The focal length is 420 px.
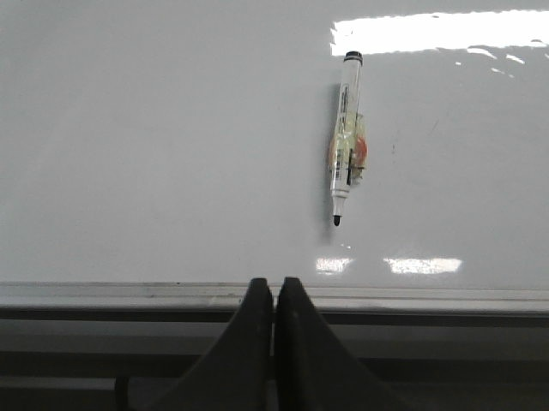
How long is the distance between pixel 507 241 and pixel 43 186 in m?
0.365

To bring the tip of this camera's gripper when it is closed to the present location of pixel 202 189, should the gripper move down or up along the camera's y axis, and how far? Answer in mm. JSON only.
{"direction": "up", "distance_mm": 32}

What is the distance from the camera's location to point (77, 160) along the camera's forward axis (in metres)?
0.347

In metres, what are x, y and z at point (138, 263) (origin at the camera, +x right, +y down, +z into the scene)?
(-0.105, 0.057, 0.325)

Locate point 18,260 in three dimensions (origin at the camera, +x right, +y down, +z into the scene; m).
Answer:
(-0.196, 0.055, 0.327)

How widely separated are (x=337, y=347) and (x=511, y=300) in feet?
0.942

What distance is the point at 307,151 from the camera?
0.346 metres

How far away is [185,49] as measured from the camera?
374 millimetres

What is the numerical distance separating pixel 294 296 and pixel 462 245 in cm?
26.4

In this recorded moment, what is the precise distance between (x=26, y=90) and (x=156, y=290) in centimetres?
20.9

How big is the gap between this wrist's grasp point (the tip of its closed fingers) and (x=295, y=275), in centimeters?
21.0

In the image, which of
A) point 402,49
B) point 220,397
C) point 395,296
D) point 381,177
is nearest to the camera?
point 220,397

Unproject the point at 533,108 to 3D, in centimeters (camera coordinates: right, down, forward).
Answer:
(21.1, -6.6, 35.0)

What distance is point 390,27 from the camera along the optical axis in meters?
0.373

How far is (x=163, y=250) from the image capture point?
32.7 centimetres

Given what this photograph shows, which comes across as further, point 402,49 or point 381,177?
point 402,49

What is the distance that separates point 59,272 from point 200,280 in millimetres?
107

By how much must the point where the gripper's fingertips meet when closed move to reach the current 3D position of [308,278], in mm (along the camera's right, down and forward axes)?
(26, 36, 206)

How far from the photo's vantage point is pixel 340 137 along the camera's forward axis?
1.065ft

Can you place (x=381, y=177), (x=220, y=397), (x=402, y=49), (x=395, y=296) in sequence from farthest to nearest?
(x=402, y=49) > (x=381, y=177) > (x=395, y=296) > (x=220, y=397)

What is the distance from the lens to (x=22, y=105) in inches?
14.24

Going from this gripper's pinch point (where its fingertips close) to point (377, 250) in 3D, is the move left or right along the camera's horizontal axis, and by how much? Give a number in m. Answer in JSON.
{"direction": "right", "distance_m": 0.079}

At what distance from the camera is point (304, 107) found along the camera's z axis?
1.168 feet

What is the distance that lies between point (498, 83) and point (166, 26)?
29.0 centimetres

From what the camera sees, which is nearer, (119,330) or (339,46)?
(119,330)

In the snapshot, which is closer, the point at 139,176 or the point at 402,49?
the point at 139,176

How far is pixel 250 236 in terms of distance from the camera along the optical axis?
12.97 inches
